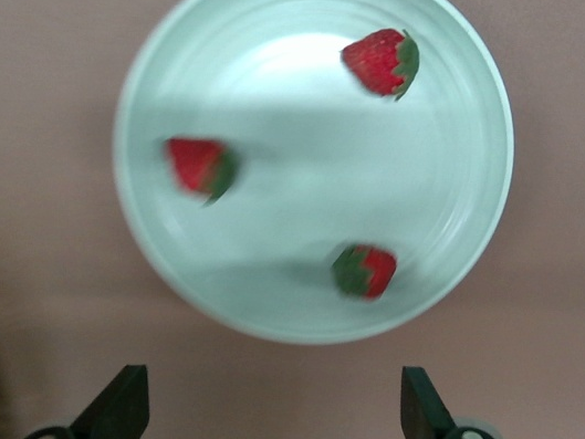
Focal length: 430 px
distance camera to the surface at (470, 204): 23 cm
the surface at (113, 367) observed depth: 29 cm
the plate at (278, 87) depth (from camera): 22 cm
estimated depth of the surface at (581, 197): 24 cm
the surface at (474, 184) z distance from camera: 22 cm
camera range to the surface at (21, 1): 22 cm
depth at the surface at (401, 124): 22 cm
